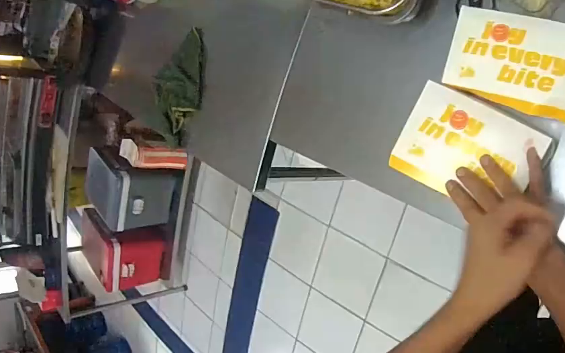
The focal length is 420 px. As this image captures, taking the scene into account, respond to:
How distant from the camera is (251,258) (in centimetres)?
200.1

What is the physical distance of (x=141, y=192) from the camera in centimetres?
212.8

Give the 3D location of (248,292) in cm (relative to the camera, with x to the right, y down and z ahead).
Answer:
(-19.4, 57.7, 205.8)

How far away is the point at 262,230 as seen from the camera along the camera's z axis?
6.400 feet

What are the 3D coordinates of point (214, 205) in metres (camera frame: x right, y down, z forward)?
(-0.356, 0.144, 2.117)

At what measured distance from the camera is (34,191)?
1.703 meters

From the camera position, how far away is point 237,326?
212.5 centimetres

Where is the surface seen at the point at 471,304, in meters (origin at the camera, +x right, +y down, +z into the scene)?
(0.163, 0.114, 0.325)

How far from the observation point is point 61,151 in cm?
165.9

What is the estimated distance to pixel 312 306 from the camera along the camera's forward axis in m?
1.763

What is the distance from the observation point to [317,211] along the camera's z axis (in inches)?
67.95

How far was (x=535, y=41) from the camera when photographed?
390 mm
